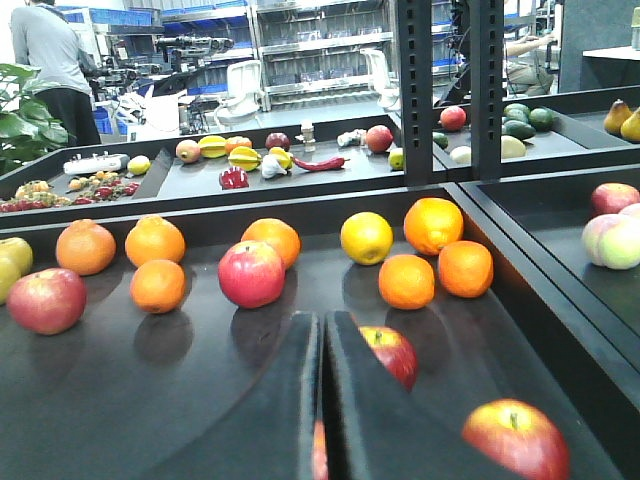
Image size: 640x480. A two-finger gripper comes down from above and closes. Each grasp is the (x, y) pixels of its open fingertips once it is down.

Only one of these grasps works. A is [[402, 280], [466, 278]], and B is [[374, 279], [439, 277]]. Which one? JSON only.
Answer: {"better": "B", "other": "finger_hits_object"}

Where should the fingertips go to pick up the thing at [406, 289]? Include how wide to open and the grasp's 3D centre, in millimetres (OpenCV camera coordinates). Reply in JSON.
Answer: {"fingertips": [[373, 286], [440, 282]], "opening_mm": 88, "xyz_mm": [118, 78, 656]}

